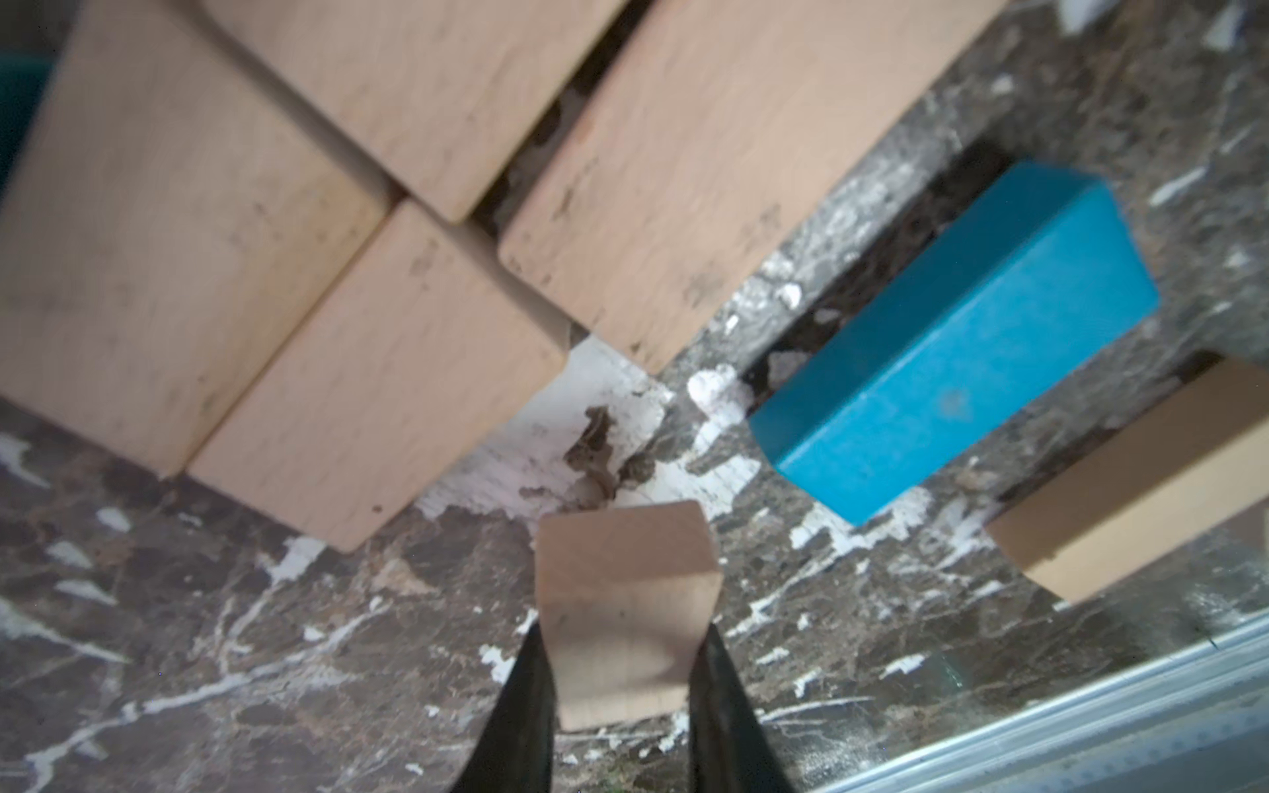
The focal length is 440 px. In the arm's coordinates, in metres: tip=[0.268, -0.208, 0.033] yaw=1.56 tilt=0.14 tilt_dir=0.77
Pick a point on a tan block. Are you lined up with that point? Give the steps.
Tan block: at (626, 571)
Going straight down, the gripper lands at: (620, 648)
Gap right in the image ≈ 0.000 m
Gap up in the image ≈ 0.032 m
Image right, in the arm's axes = (cos(yaw), sin(yaw)) = (cos(1.56), sin(1.56)) = (0.011, 1.000)
Image up, in the arm's axes = (-sin(yaw), cos(yaw)) = (-1.000, 0.011)
Move = gap right × image right + gap up × image up = 0.000 × (0.011, 1.000) + 0.032 × (-1.000, 0.011) = (-0.032, 0.000) m
New position = tip + move = (0.268, -0.208) + (-0.032, 0.000) = (0.236, -0.208) m
Length of the move = √((-0.032)² + 0.000²) = 0.032 m
Lined up (within 0.02 m)? 0.032 ≥ 0.02, so no
